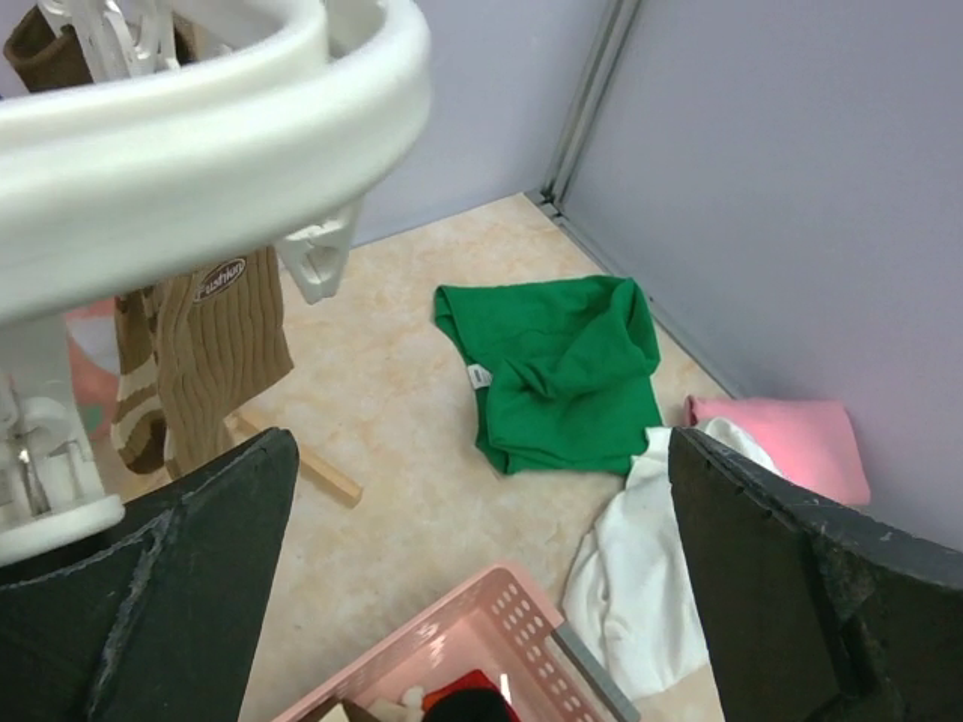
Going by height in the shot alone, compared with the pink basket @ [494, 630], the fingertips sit higher.
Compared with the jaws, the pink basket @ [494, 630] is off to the right.
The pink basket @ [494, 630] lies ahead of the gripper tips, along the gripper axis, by 9.1 cm.
